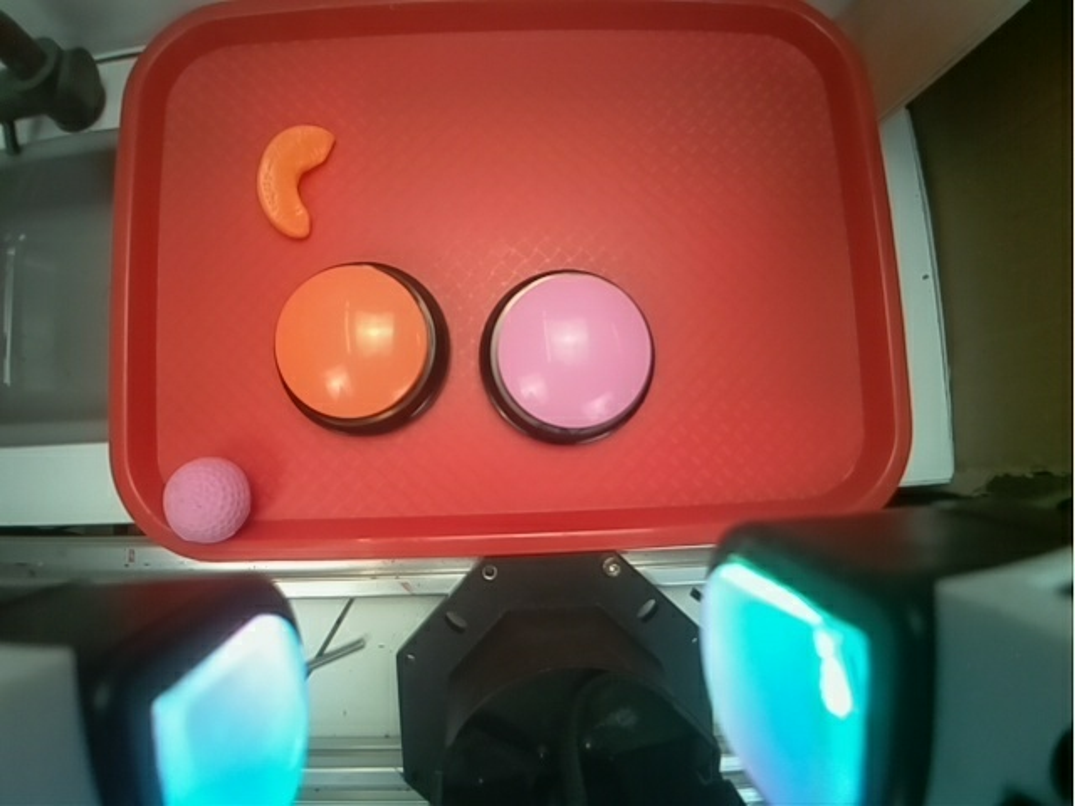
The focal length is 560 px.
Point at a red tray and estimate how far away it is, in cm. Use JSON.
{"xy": [504, 99], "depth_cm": 29.8}
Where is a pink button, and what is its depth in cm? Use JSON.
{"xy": [570, 355], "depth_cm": 25.3}
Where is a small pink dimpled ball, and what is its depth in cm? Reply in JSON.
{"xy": [205, 497], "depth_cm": 24.9}
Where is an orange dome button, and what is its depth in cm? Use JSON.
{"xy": [355, 345], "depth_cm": 25.0}
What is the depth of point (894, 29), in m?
0.259
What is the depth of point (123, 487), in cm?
26.2
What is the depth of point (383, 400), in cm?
25.2
